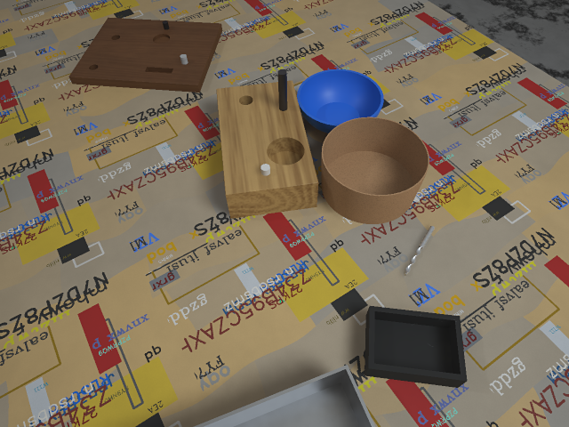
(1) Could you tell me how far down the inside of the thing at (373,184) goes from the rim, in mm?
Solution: 46 millimetres
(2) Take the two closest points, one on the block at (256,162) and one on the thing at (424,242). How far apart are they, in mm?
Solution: 103 millimetres
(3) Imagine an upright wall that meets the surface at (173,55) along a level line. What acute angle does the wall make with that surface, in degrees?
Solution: 90°
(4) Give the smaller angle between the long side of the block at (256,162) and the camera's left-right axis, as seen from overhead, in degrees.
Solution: 81°
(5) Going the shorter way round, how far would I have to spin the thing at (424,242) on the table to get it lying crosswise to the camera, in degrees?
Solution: 55°
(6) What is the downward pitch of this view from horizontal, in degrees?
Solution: 55°
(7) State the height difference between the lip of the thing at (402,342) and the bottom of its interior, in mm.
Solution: 17 millimetres
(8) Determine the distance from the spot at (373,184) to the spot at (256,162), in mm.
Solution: 124 millimetres
